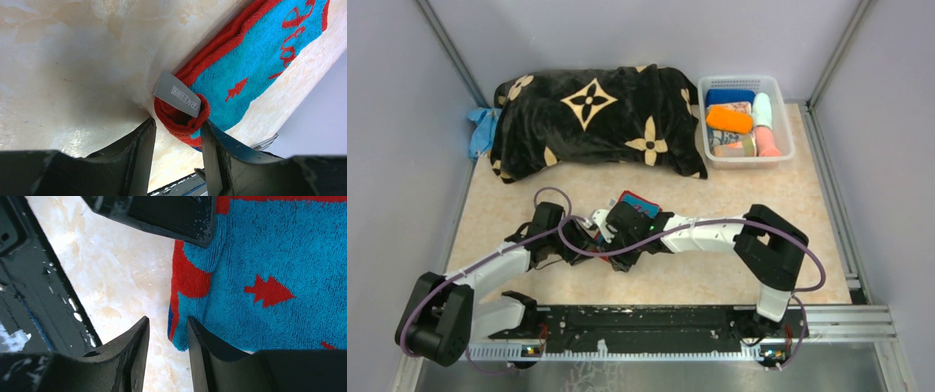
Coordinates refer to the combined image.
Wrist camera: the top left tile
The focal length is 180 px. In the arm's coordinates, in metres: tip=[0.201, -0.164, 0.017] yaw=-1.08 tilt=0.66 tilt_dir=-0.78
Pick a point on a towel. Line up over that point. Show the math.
Towel: pixel (253, 60)
Where the gripper would land: (176, 121)
Offset right in the image ≈ 0.091 m
Offset up in the image ≈ 0.028 m
Image right, in the arm's axes = (cos(yaw), sin(yaw)) = (cos(-1.08), sin(-1.08)) = (0.471, -0.882)
Image up, in the arm's axes = (-sin(yaw), cos(yaw)) = (0.882, 0.471)
Move = offset right × image right + offset up × image up = 0.091 × (0.471, -0.882) + 0.028 × (0.882, 0.471) = (0.068, -0.067) m
Goal = tip + move = (0.201, -0.164) + (0.068, -0.067) = (0.269, -0.231) m
Length of the move = √(0.068² + (-0.067)²) = 0.095 m
Lined up before moving (within 0.02 m)? 0.095 ≥ 0.02, so no
